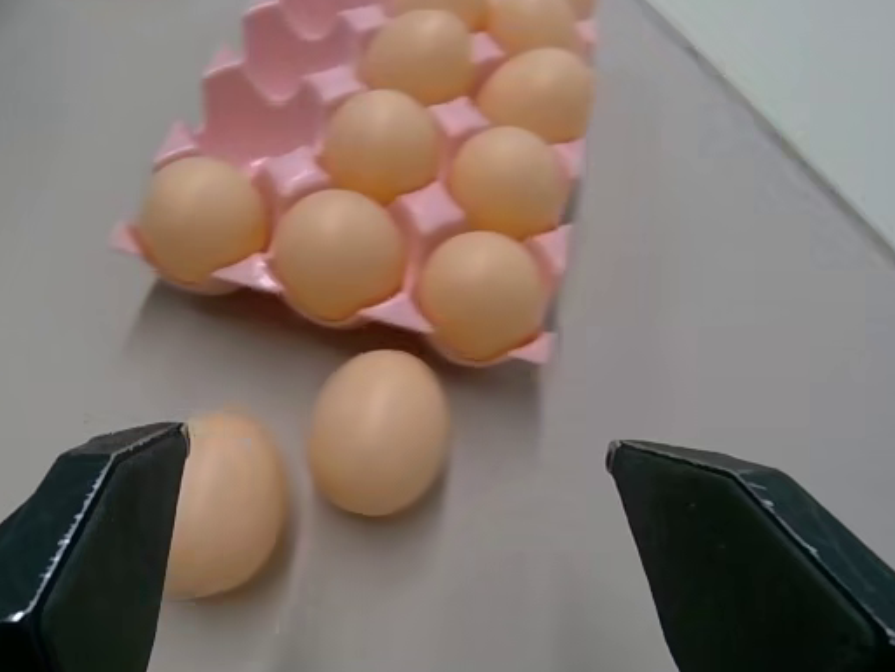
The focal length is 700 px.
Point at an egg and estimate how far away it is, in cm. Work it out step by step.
Location: (381, 414)
Edge pixels: (378, 351), (378, 515)
Size in pixels = 515 − 351 = 164 px
Physical size ≈ 4.6 cm
Distance = focal length × physical size ÷ size in pixels = 700 × 4.6 ÷ 164 = 19.6 cm
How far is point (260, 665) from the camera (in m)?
0.17
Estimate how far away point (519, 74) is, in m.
0.25
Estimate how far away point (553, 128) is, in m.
0.25
